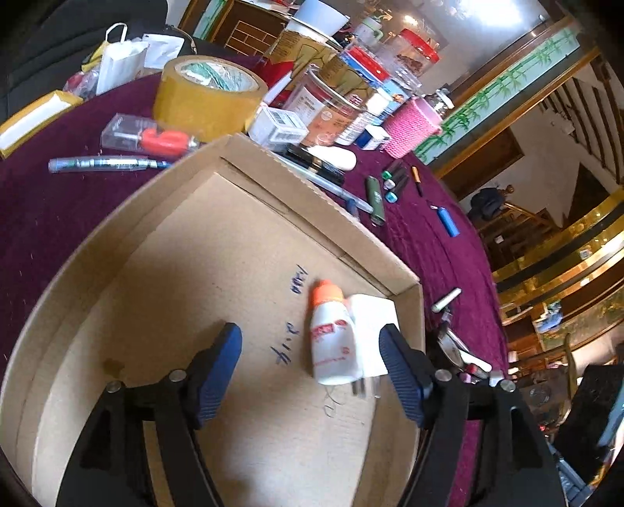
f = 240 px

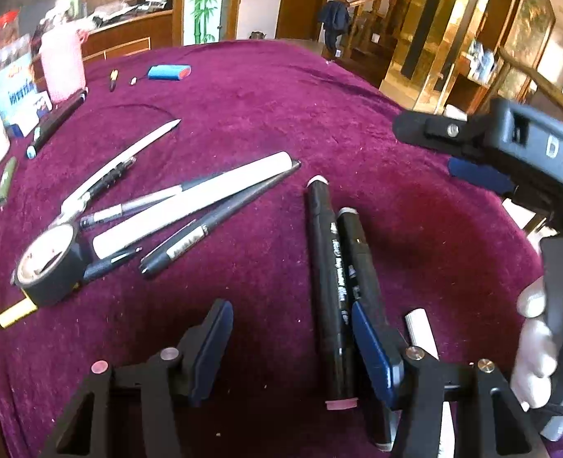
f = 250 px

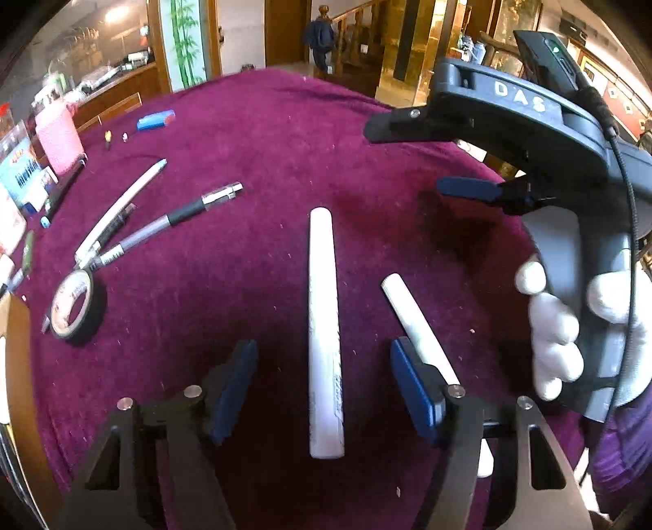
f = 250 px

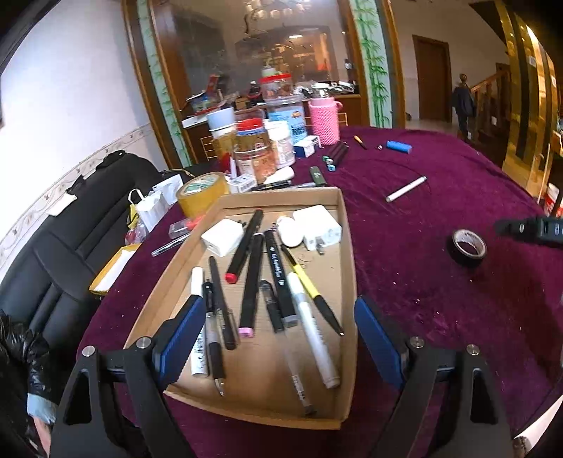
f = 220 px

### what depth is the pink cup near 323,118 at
Roughly 52.5 cm

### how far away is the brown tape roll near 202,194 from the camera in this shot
Roughly 37.5 cm

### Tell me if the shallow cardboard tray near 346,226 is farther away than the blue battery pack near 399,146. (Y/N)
N

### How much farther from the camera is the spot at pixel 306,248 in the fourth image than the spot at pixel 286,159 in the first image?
5.3 cm

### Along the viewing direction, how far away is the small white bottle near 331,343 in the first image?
Roughly 13.1 cm

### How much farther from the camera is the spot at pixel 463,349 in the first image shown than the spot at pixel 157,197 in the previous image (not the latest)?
8.3 cm

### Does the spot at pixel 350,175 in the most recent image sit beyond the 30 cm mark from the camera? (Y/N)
Y

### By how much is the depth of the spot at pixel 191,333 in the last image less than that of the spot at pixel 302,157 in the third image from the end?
12.8 cm

